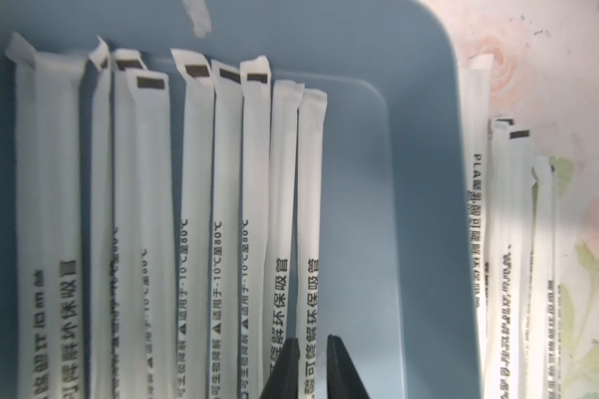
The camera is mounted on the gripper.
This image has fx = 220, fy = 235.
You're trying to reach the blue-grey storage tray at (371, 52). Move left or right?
right
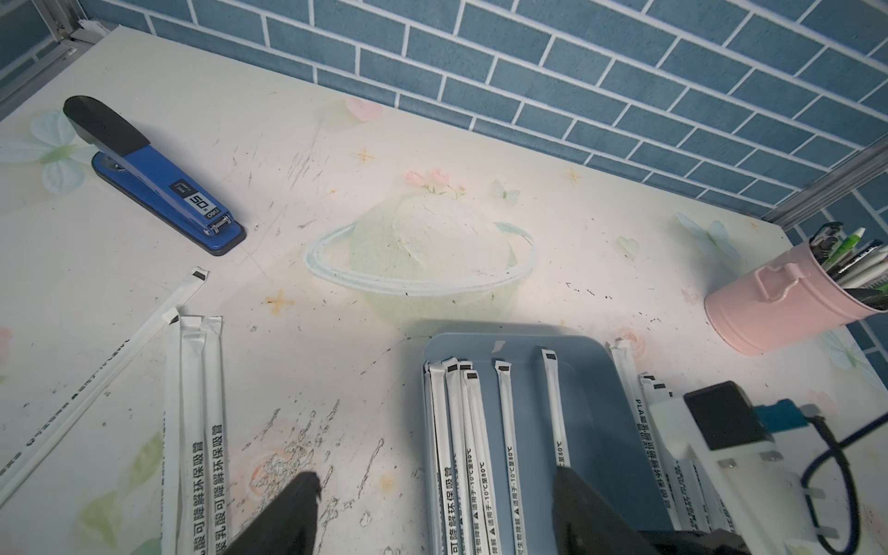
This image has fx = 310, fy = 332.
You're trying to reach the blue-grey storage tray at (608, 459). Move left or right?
right
